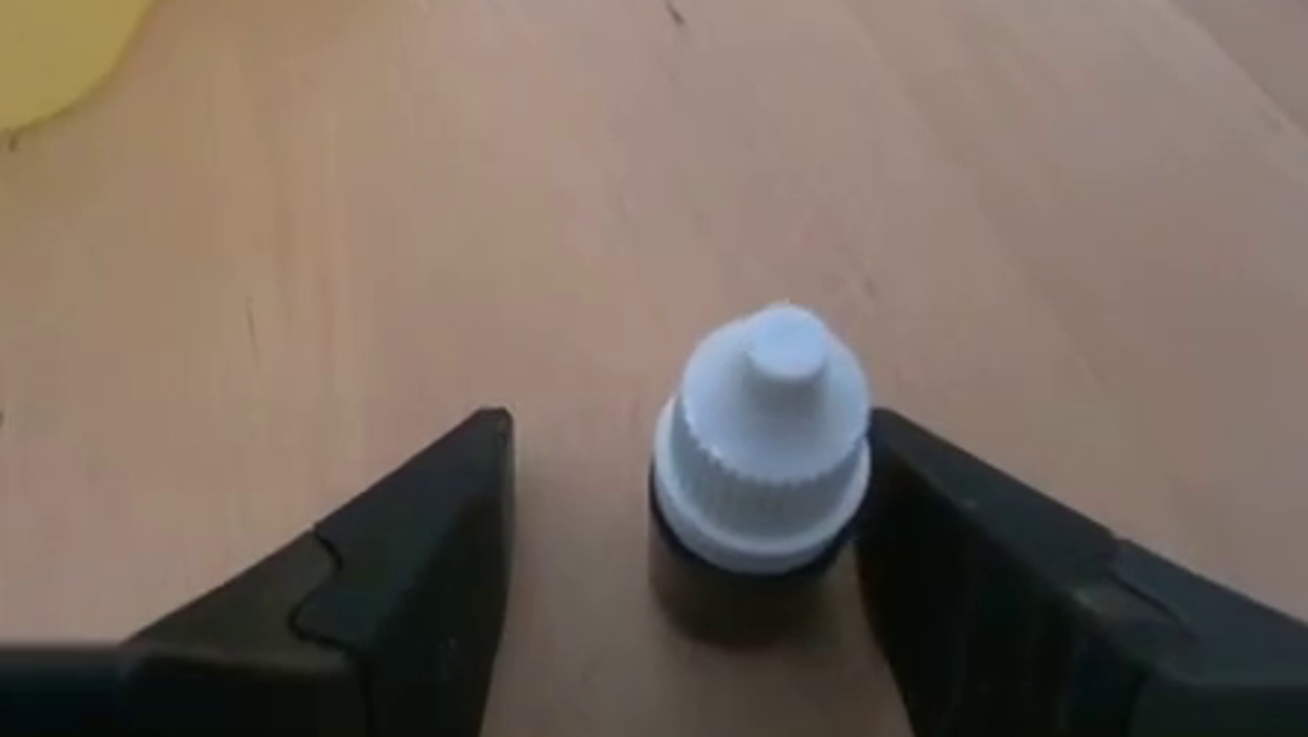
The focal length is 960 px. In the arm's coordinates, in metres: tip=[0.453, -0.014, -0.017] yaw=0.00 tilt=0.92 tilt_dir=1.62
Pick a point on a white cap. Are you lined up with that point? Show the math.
White cap: at (761, 437)
Where the gripper would land, going straight down: (690, 472)
Gap right in the image ≈ 0.004 m
Gap up in the image ≈ -0.013 m (measured in the arm's xy plane; from this camera angle, the point appears above the landing spot)
Image right, in the arm's axes = (cos(yaw), sin(yaw)) = (cos(0.00), sin(0.00)) = (1.000, 0.000)
Image up, in the arm's axes = (-sin(yaw), cos(yaw)) = (0.000, 1.000)
Move = gap right * image right + gap up * image up = 0.004 * (1.000, 0.000) + (-0.013) * (0.000, 1.000) = (0.004, -0.013) m
New position = tip + move = (0.453, -0.014) + (0.004, -0.013) = (0.457, -0.027) m
Length of the move = sqrt(0.004^2 + (-0.013)^2) = 0.014 m
Lined up (within 0.02 m)? 0.014 < 0.02, so yes
